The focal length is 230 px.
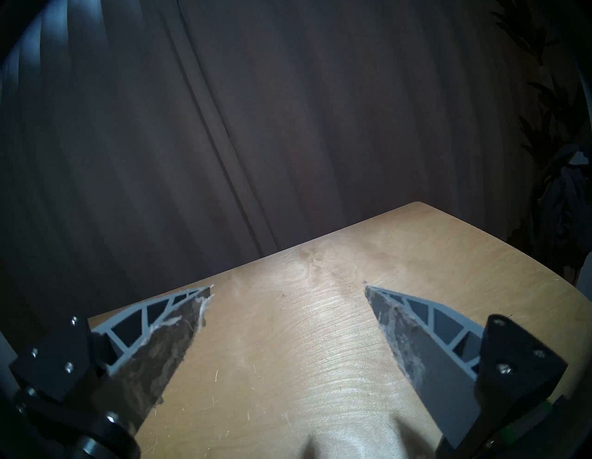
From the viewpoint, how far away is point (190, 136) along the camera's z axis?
35.98 inches

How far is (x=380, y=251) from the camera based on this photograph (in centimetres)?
46.3

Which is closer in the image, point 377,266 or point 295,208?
point 377,266

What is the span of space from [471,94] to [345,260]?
1216mm

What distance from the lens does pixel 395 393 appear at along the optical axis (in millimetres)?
219

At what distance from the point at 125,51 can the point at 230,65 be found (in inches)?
18.81

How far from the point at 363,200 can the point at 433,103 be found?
58.6 cm

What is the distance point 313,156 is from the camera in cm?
103.4

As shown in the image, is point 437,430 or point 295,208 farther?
point 295,208

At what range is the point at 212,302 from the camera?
51.4cm

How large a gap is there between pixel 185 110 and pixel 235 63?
285 mm

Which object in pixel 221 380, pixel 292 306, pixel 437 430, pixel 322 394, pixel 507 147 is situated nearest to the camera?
pixel 437 430

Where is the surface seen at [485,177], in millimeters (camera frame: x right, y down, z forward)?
(1111, -292, 1140)

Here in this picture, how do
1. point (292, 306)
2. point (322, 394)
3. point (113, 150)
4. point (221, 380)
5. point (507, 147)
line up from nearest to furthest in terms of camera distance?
point (322, 394) → point (221, 380) → point (292, 306) → point (113, 150) → point (507, 147)

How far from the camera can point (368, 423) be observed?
0.201 meters

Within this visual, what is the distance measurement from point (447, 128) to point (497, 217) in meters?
0.719

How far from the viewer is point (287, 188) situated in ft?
3.489

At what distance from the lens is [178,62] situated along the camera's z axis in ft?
2.665

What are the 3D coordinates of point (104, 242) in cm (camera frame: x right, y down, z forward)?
(-93.9, 6.9, 100.4)

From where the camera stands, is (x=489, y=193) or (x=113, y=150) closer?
(x=113, y=150)

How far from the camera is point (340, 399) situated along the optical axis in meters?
0.236

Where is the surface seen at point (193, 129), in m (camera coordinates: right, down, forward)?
(-0.417, -0.418, 0.907)

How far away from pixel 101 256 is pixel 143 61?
94.5 cm
